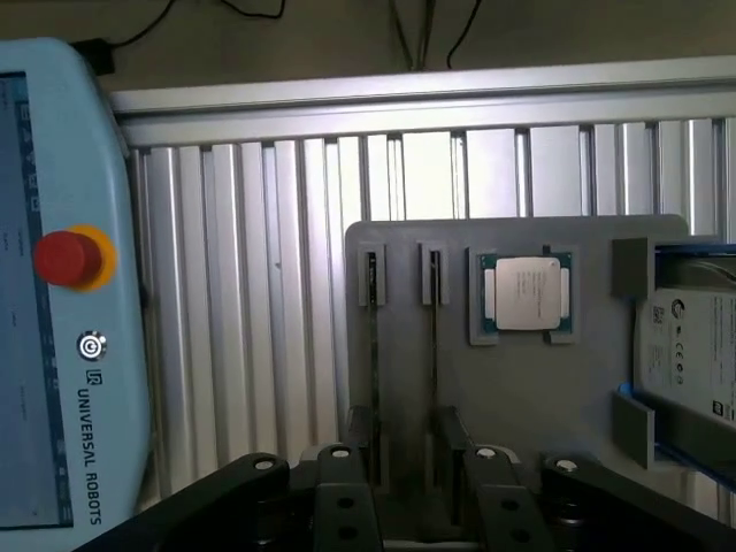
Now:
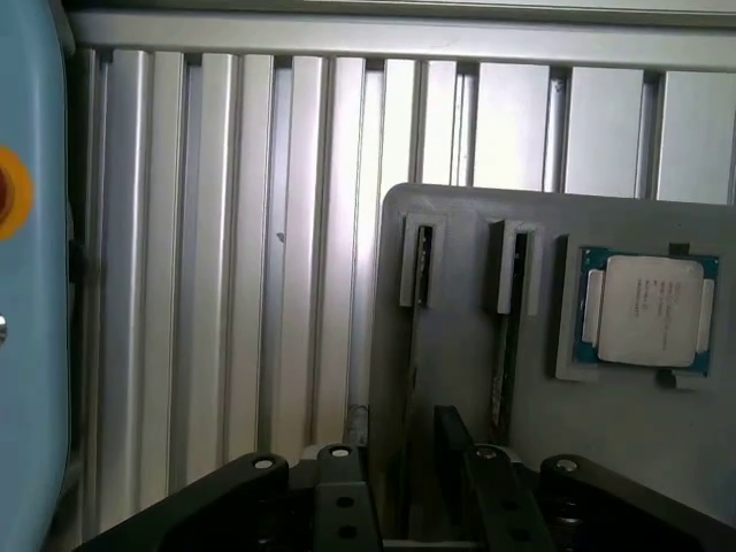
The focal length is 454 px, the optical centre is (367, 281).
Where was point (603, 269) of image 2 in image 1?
[493, 268]
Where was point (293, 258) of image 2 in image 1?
[288, 279]
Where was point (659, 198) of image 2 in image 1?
[534, 214]
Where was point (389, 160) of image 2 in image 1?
[347, 206]
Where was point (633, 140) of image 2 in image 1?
[512, 176]
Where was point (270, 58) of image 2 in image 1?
[258, 143]
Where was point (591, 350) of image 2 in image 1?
[492, 323]
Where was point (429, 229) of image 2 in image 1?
[372, 254]
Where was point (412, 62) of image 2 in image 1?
[356, 138]
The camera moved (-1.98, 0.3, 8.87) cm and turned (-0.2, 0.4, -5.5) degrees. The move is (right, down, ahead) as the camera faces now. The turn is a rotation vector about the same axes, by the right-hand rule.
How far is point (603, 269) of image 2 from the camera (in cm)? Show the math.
In image 1: (493, 268)
Lens distortion: small
Without the rotation = (493, 268) rotated by (0.2, -0.4, 5.5) degrees = (490, 278)
Shift in x = 490 - 603 = -113 px
Pixels from centre = 490 - 367 = 123 px
Depth = (focal length * move right - pixels from centre * move ahead) / shift = (454 * (-1.98) - 123 * 8.87) / (-113) = (-898.92 - 1091.01) / (-113) = -1989.93 / (-113) = 17.6 cm
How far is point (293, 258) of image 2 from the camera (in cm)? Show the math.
In image 1: (288, 279)
Lens distortion: small
Without the rotation = (288, 279) rotated by (0.2, -0.4, 5.5) degrees = (285, 270)
Shift in y = 270 - 258 = 12 px
Pixels from centre = 270 - 281 = -11 px
Depth = (focal length * move down - pixels from centre * move ahead) / shift = (454 * 0.3 - (-11) * 8.87) / 12 = (136.2 - (-97.57)) / 12 = 233.77 / 12 = 19.5 cm
